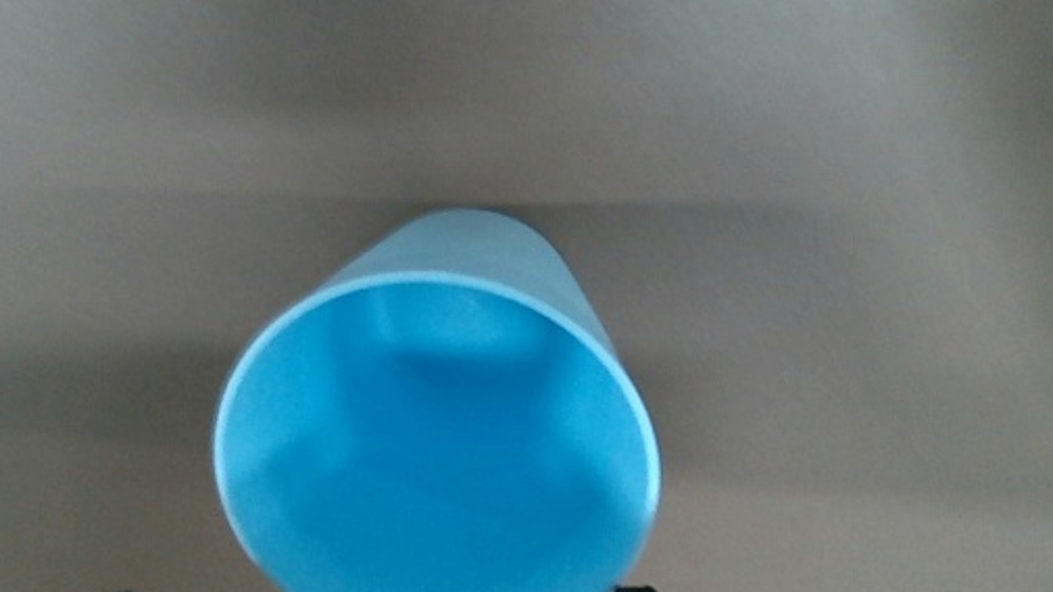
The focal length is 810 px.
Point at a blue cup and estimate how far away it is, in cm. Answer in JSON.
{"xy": [438, 457], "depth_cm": 19.7}
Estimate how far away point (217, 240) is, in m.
0.22
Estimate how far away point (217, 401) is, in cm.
23.5
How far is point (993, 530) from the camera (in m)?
0.22
